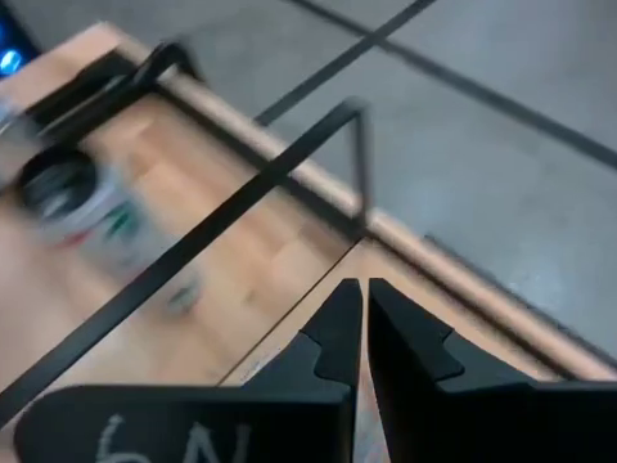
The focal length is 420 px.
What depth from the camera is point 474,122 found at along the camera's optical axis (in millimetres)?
1487

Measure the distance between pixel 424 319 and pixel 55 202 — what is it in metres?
0.222

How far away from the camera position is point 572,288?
1.122 m

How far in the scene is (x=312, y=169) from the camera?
1.313 ft

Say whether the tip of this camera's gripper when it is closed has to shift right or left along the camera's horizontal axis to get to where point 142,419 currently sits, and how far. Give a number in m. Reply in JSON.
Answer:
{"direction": "left", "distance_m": 0.031}

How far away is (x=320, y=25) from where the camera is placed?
189.7 centimetres

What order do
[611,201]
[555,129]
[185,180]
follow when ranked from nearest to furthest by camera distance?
1. [185,180]
2. [611,201]
3. [555,129]

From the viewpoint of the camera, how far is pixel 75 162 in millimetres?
241

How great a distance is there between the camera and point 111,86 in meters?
0.491

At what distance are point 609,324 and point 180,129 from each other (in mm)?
1164

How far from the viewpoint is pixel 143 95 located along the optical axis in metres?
0.501

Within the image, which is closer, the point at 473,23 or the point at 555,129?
the point at 555,129

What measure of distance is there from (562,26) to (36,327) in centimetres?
207.7

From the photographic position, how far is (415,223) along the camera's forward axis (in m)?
1.306

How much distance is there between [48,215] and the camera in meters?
0.230

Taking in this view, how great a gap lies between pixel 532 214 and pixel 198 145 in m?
1.149

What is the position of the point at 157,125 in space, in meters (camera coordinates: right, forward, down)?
(-0.167, 0.474, -0.118)

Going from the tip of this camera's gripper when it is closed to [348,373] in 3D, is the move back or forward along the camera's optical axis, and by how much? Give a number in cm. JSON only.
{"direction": "back", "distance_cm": 4.7}

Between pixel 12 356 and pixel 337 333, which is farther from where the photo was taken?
pixel 12 356

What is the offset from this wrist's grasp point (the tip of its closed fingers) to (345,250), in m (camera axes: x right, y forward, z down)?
(0.015, 0.251, -0.002)

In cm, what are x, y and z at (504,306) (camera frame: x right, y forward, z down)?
(14.7, 30.6, 5.6)

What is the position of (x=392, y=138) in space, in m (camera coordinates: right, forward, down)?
(0.306, 1.501, -0.337)

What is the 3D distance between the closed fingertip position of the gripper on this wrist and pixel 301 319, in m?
0.186

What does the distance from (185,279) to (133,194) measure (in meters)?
0.093

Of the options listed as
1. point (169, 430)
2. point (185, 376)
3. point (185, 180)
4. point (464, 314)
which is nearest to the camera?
point (169, 430)

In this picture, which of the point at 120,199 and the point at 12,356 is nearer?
the point at 120,199

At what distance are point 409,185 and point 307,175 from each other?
3.448 feet
